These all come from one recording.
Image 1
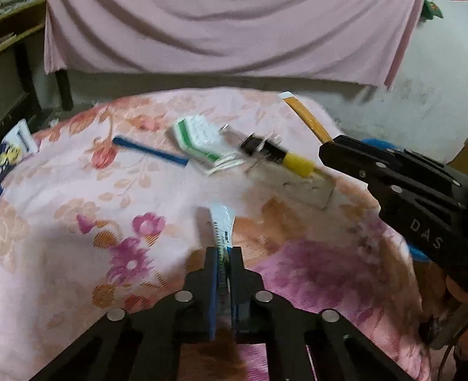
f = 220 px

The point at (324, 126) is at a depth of 0.26 m.
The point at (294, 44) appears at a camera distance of 0.79 m.
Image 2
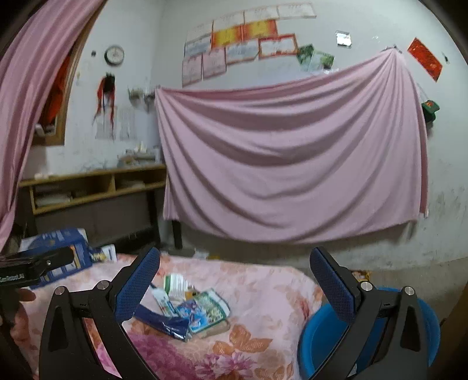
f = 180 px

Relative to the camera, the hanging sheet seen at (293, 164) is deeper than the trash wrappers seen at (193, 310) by 0.76 m.
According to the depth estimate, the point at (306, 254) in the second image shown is 1.05 m from the camera.
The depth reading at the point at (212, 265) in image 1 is 0.10 m.
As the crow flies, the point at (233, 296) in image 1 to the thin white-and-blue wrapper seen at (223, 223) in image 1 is 0.05 m.
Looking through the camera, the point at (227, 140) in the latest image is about 1.07 m away.
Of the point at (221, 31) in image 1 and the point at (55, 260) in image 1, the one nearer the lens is the point at (55, 260) in image 1.
